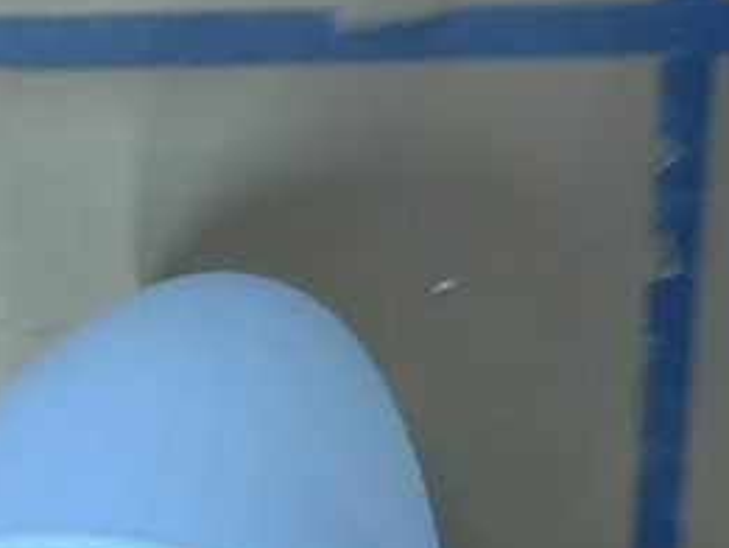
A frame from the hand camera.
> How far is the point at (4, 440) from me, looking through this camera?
Approx. 5.9 in
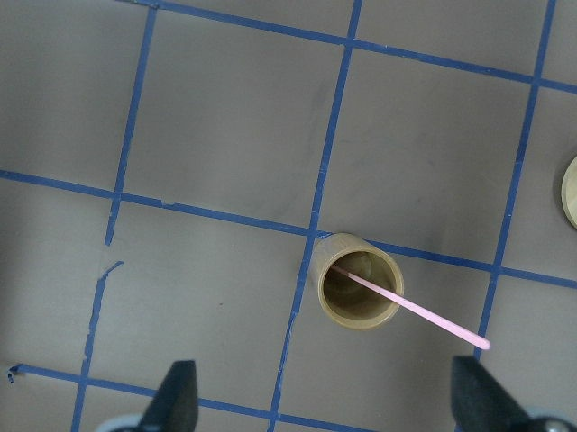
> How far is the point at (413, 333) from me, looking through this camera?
Approx. 21.0 in
